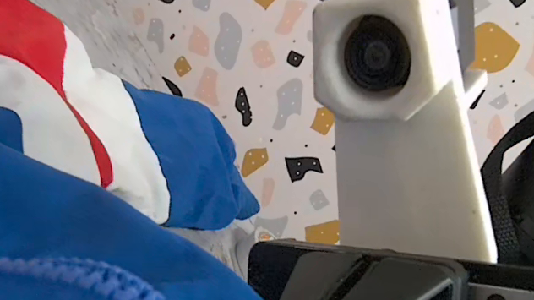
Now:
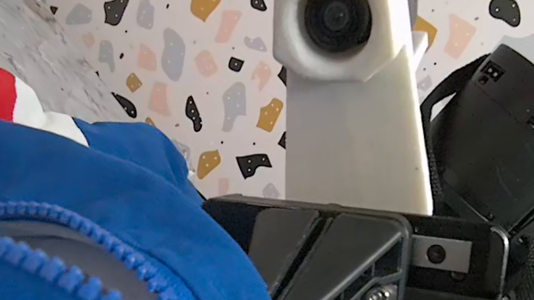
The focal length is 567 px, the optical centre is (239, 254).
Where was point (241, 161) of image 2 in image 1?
[290, 163]
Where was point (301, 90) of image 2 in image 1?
moved
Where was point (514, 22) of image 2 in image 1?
out of view
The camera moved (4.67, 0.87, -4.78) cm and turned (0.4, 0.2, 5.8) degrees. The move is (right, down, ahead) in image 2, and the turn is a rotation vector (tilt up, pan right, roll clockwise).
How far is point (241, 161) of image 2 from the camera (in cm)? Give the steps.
Same point in image 1: (290, 163)
Lens distortion: small, but non-square pixels can throw off triangulation
Depth ~ 74.1 cm
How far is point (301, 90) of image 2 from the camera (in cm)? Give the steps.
Same point in image 1: it moved, so can't triangulate
Depth ~ 18.1 cm
